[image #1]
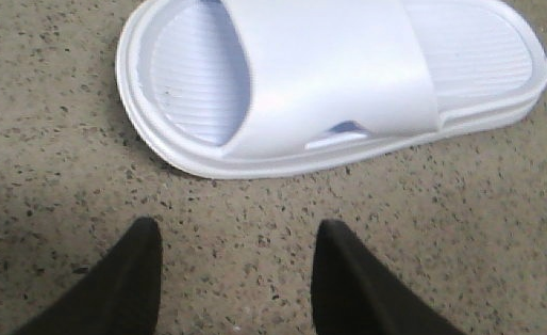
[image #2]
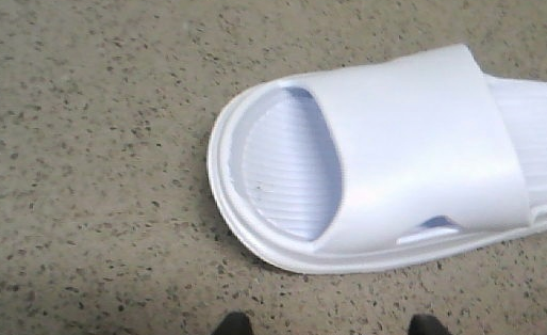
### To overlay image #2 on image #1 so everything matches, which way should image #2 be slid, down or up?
up

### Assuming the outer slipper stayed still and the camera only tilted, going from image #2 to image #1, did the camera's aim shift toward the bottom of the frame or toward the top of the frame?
toward the bottom of the frame

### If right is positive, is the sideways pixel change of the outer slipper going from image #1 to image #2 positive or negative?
positive

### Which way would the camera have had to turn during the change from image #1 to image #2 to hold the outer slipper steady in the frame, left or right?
right

